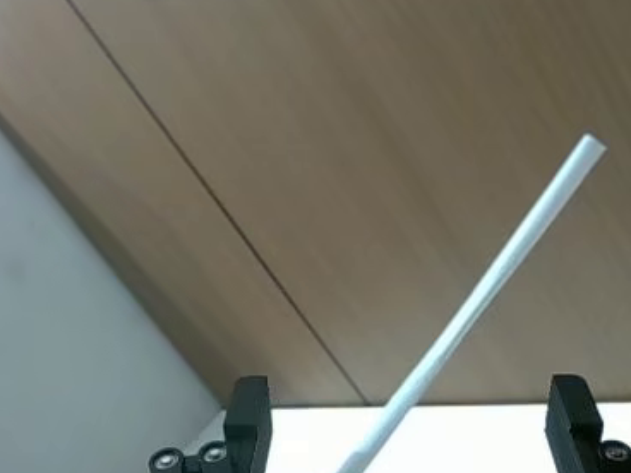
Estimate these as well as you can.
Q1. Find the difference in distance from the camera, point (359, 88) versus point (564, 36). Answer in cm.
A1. 12.0 centimetres

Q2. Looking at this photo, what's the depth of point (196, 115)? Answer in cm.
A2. 62.9 centimetres

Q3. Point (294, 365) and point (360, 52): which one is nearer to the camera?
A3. point (360, 52)

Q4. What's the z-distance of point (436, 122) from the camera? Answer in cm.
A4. 45.7 centimetres

